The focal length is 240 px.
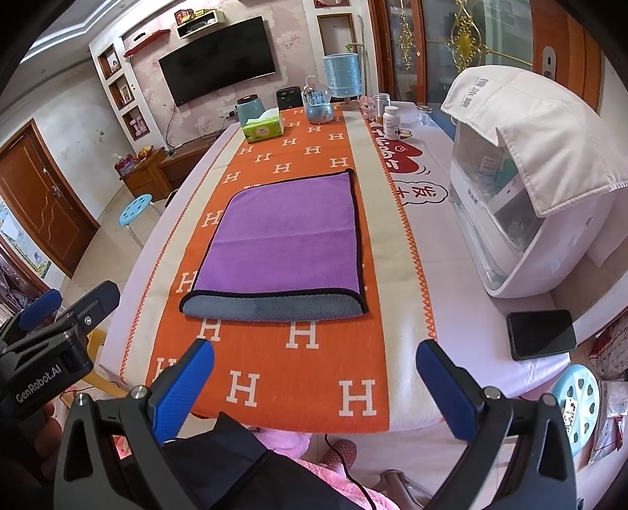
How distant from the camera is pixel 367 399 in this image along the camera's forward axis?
0.244m

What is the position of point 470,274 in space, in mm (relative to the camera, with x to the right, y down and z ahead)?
(249, 28, 326)

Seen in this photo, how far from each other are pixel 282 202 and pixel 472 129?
39.4 cm

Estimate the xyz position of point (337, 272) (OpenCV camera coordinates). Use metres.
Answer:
(0.036, 0.026, 0.365)

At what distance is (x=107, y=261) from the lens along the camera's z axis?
1862 millimetres

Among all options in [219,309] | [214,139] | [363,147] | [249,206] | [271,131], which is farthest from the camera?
[214,139]

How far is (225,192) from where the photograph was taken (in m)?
0.589

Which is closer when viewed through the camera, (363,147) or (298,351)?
(298,351)

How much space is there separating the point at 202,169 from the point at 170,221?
10.60 inches

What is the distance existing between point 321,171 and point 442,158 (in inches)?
13.01

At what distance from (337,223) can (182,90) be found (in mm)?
2501

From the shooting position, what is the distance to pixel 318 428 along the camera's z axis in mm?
232

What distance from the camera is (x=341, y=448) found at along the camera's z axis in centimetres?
68.6

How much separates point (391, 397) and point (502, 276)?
0.243 m

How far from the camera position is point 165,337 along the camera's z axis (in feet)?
1.120

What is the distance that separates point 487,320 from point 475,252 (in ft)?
0.388

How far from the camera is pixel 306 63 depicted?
1706mm

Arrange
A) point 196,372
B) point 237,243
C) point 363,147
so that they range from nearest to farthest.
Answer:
point 196,372 < point 237,243 < point 363,147

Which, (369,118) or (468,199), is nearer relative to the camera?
(468,199)

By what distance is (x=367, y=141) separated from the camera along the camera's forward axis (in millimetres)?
649

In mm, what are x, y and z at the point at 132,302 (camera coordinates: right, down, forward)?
(-392, 96, 406)

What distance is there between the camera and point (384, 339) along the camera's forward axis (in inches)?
11.39

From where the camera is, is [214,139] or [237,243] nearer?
[237,243]
